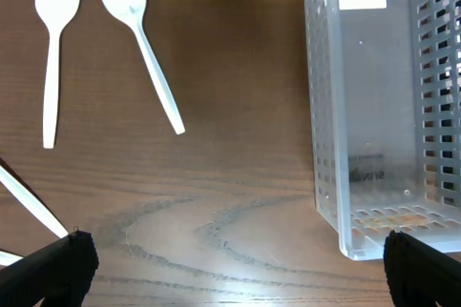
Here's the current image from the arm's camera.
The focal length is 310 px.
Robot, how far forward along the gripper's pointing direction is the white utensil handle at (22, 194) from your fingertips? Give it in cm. Roughly 15.3cm ahead of the tips.
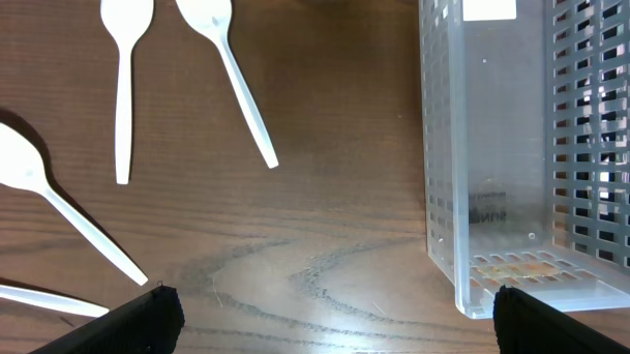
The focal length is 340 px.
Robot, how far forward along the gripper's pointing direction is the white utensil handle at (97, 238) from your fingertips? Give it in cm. Roughly 14.7cm ahead of the tips.
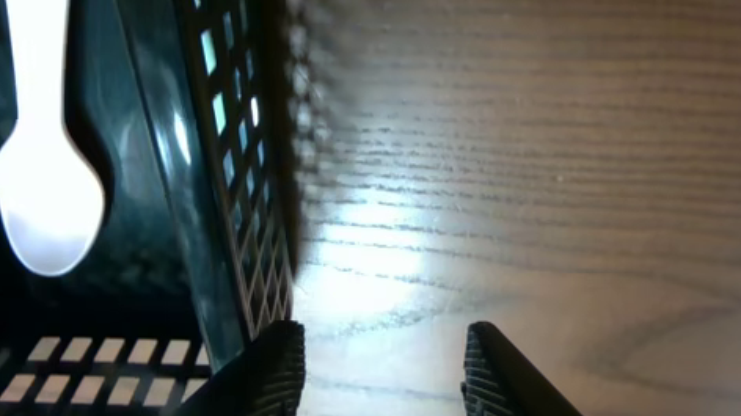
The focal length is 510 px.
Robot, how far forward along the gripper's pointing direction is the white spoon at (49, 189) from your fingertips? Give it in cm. Roughly 7.6cm ahead of the tips.
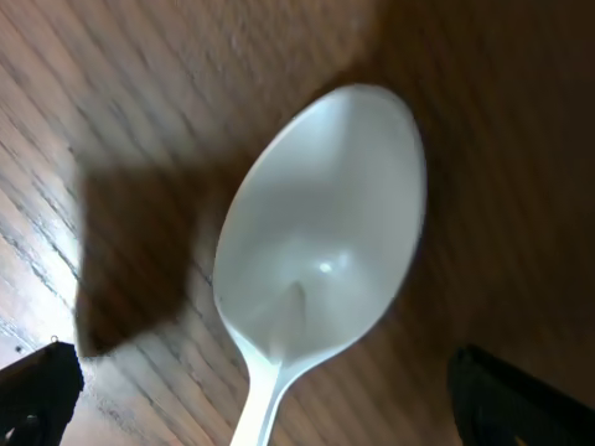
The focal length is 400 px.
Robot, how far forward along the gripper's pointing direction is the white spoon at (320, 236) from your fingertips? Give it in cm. Roughly 0.6cm ahead of the tips.
